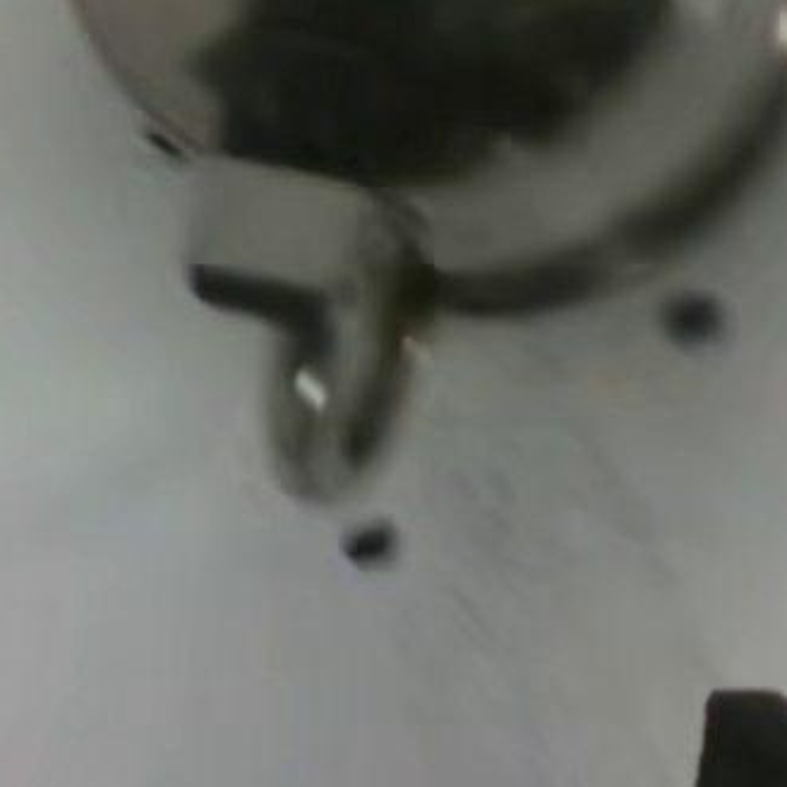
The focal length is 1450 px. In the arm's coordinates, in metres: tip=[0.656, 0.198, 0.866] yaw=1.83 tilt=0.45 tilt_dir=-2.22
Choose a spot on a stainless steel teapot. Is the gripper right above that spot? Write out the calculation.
Stainless steel teapot: pixel (469, 53)
Going straight down, the gripper lands at: (525, 533)
Offset right in the image ≈ 0.005 m, after correcting for the viewing angle (in raw pixels, the point is left of the landing spot)
Offset up in the image ≈ 0.064 m
Image right, in the arm's axes = (cos(yaw), sin(yaw)) = (cos(1.83), sin(1.83)) = (-0.256, 0.967)
Image up, in the arm's axes = (-sin(yaw), cos(yaw)) = (-0.967, -0.256)
Move = offset right × image right + offset up × image up = 0.005 × (-0.256, 0.967) + 0.064 × (-0.967, -0.256) = (-0.063, -0.012) m
Goal = tip + move = (0.656, 0.198) + (-0.063, -0.012) = (0.593, 0.186) m
Length of the move = √((-0.063)² + (-0.012)²) = 0.064 m
Lined up (within 0.02 m)? 0.064 ≥ 0.02, so no
